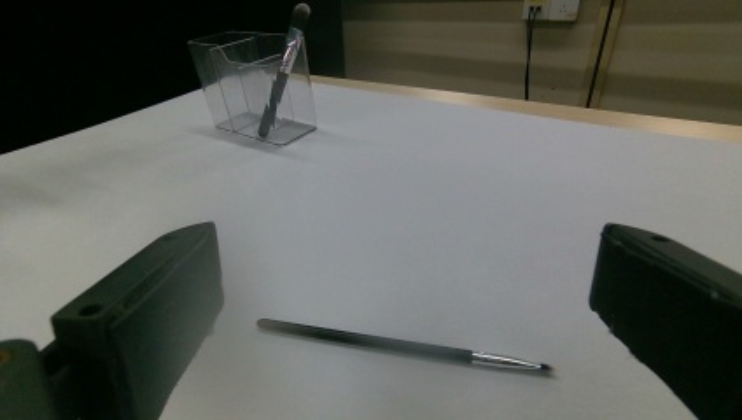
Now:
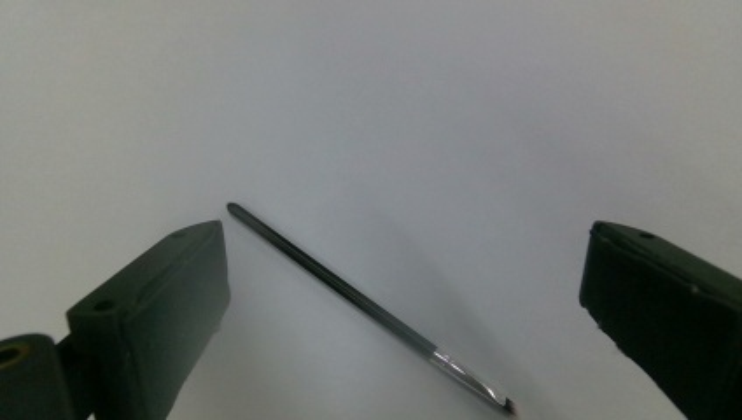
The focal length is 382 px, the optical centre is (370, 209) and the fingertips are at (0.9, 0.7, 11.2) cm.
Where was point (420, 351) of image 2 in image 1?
[456, 359]
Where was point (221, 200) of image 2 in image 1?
[251, 318]
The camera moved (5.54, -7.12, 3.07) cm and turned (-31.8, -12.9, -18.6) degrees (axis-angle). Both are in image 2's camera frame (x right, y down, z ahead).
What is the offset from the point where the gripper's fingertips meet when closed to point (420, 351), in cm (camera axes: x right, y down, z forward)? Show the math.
Match in image 1: (456, 359)
Lens distortion: small
With the camera's turn undone = (456, 359) rotated by (31.8, 12.9, 18.6) degrees = (524, 178)
Disparity in y = 178 - 351 = -173 px
Pixels from centre = 178 - 209 = -31 px
Depth = (focal length × move down - pixels from centre × move ahead) / disparity = (382 × (-7.12) - (-31) × 3.07) / (-173) = (-2719.84 - (-95.17)) / (-173) = -2624.67 / (-173) = 15.2 cm
Right of the camera = (x - centre x) × depth / focal length = (420 - 370) × 15.2 / 382 = 2.0 cm
Down from the camera = (y - centre y) × depth / focal length = (351 - 209) × 15.2 / 382 = 5.7 cm
Offset = (right, down, depth) - fingertips = (2.0, 5.7, 15.2) - (0.9, 0.7, 11.2) = (1.1, 5.0, 4.0) cm
Between the fingers? no
